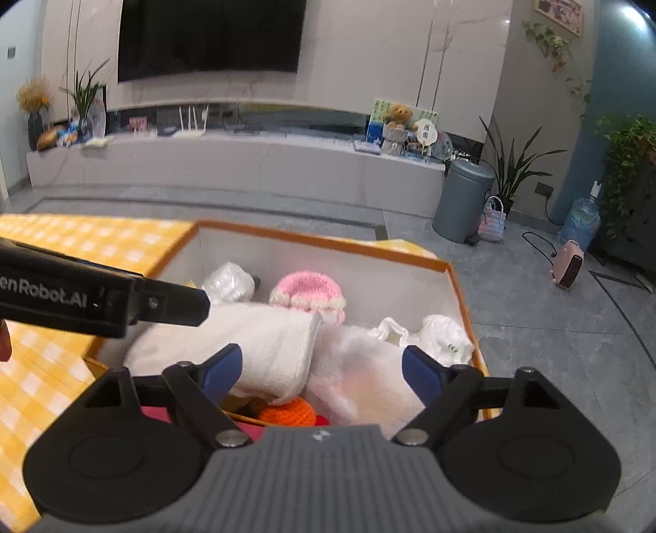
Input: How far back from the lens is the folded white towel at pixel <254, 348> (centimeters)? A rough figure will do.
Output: 20 cm
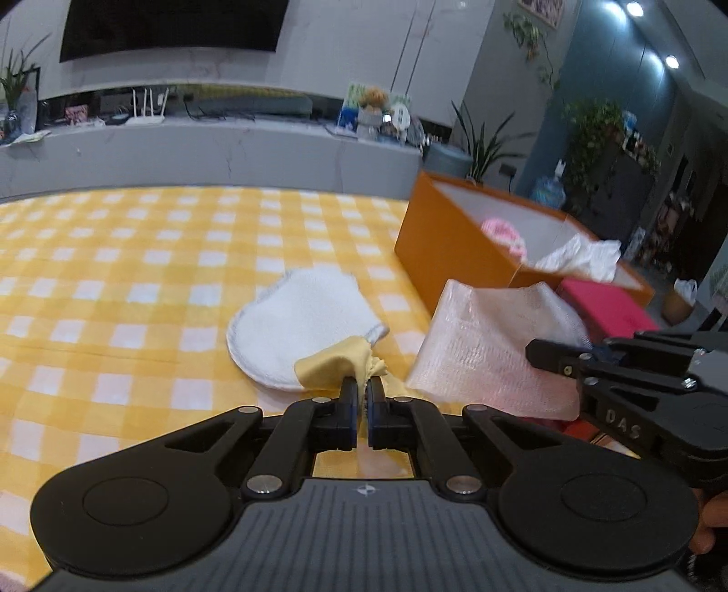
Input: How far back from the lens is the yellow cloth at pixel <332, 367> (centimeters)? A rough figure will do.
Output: 15 cm
